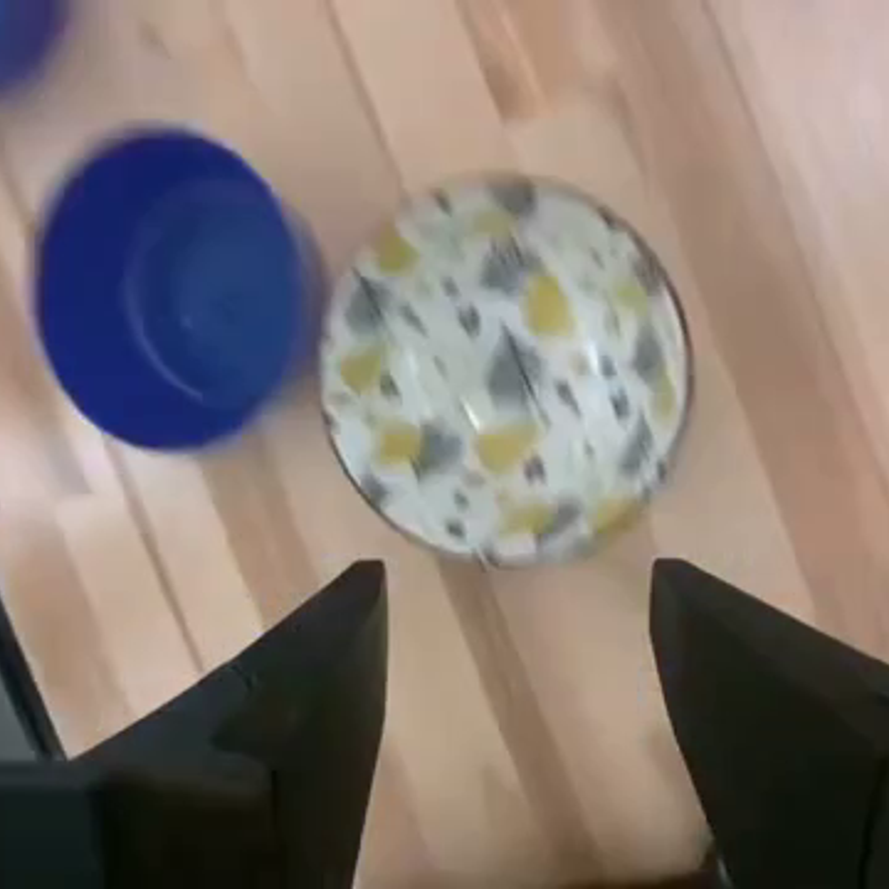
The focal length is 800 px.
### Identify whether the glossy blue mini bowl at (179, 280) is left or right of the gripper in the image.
Left.

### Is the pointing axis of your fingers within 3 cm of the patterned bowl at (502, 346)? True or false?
True.

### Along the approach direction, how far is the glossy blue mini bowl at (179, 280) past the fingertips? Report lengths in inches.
10 in.

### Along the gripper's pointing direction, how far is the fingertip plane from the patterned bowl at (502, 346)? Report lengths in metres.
0.17 m.

